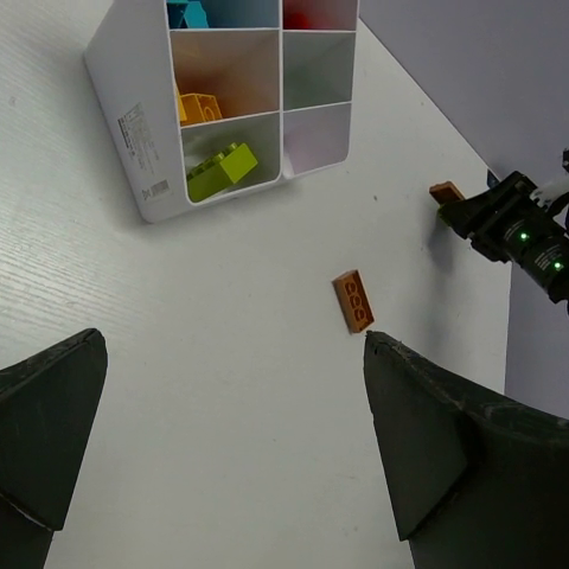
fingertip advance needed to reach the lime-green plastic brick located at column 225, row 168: 20.4 cm
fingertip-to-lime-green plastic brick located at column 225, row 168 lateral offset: 1.4 cm to the left
